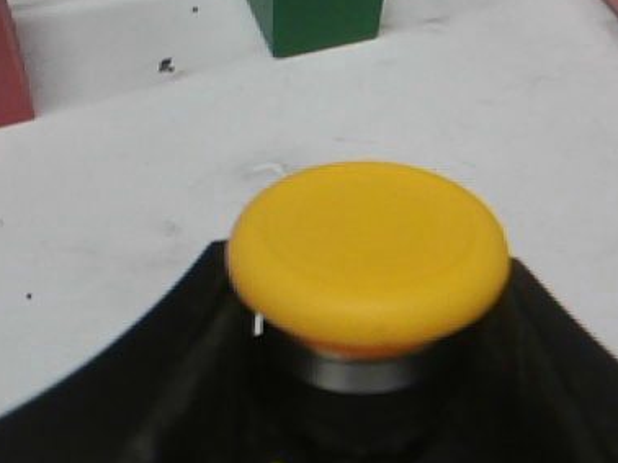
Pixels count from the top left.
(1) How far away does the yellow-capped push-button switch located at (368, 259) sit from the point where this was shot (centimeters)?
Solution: 10.1 cm
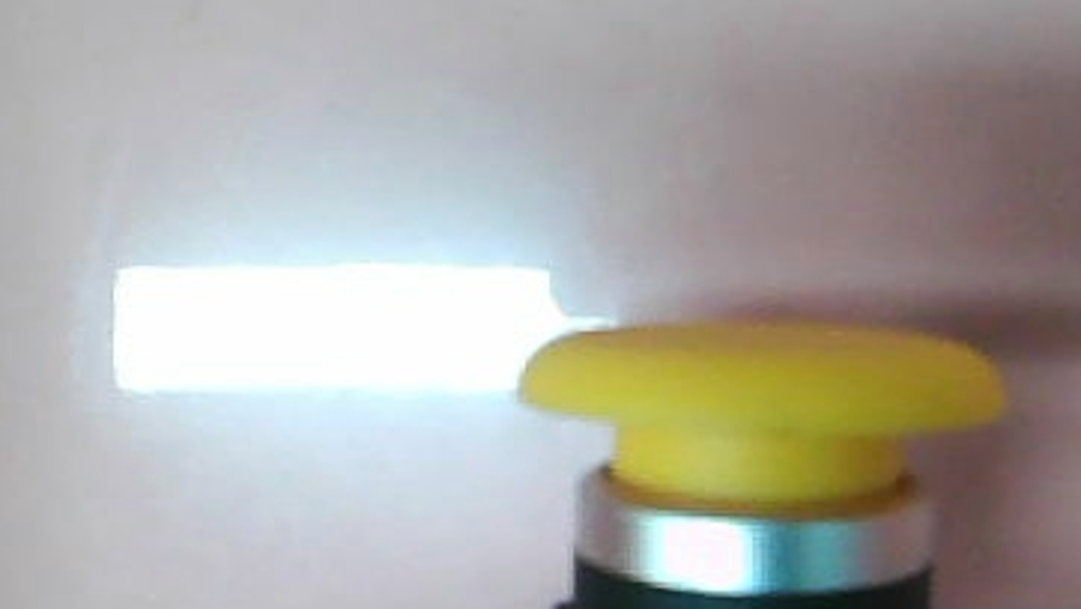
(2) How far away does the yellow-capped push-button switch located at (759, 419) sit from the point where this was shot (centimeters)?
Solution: 10.1 cm
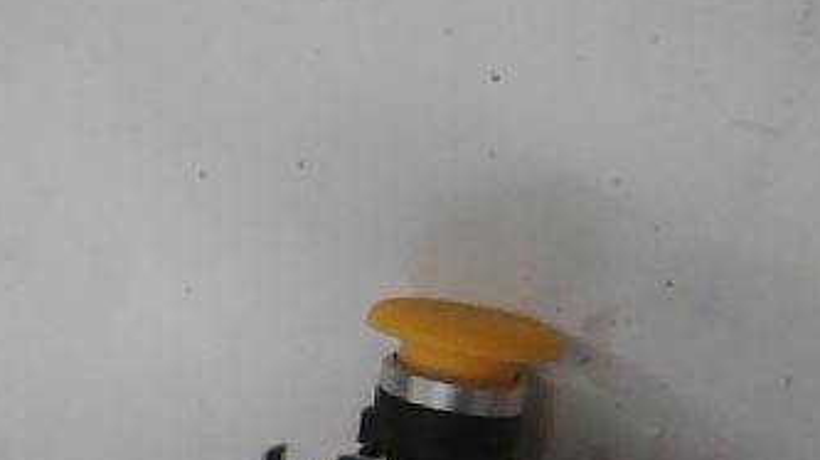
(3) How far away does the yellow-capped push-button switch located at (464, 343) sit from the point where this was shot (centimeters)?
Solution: 22.9 cm
